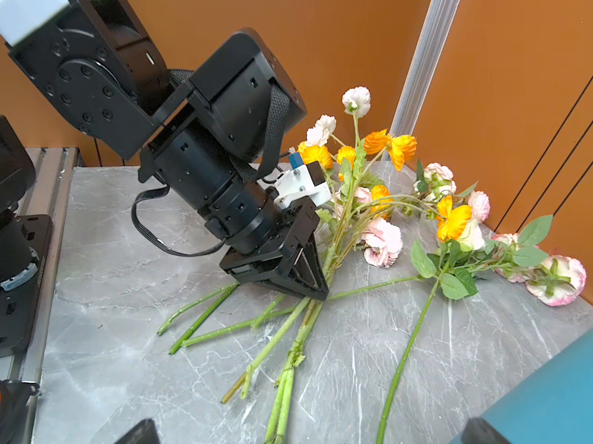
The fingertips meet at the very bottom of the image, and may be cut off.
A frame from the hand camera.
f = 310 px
### The stem seen at (x=395, y=382) right of the gripper?
Options: Yes | No
Yes

### Tell me whether the jaws would still fall short of the stem seen at (x=395, y=382) once pushed 320 millimetres along their axis.
Options: Yes | No
No

